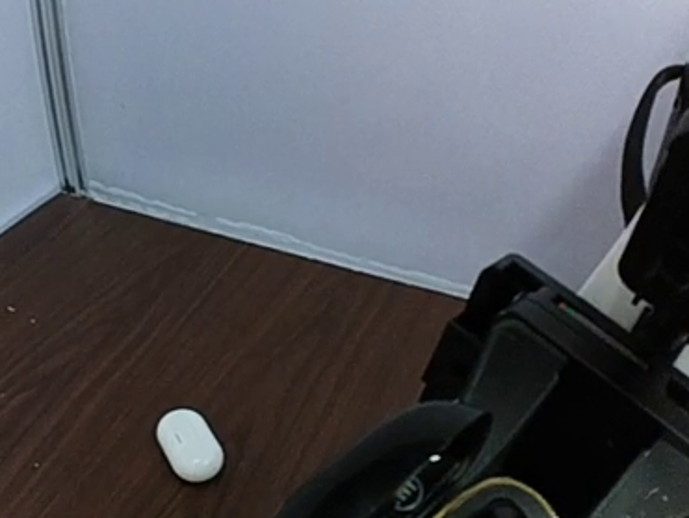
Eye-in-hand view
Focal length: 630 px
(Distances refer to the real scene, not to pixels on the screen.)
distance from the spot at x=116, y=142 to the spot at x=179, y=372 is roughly 393 mm
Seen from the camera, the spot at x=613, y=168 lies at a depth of 564 mm.
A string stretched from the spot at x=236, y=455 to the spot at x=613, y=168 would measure 430 mm.
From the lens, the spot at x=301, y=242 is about 736 mm away.
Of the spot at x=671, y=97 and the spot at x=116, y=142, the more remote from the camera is the spot at x=116, y=142.
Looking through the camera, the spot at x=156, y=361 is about 540 mm away.
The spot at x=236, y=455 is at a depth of 463 mm.
